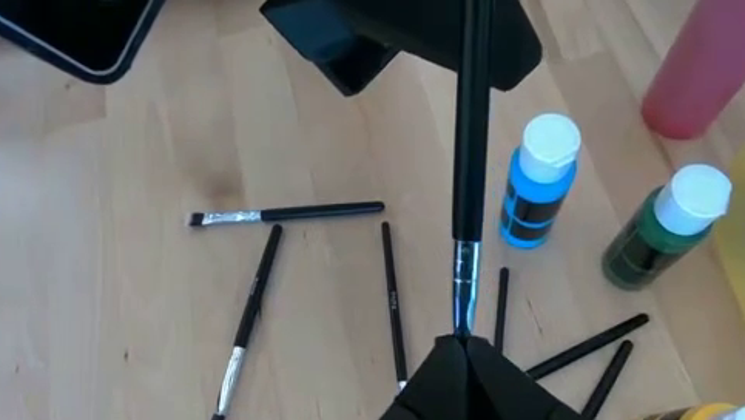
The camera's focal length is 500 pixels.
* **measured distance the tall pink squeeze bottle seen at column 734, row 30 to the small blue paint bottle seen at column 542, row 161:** 13 cm
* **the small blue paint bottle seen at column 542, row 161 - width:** 3 cm
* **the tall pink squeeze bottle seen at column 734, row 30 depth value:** 26 cm
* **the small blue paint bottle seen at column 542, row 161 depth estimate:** 24 cm
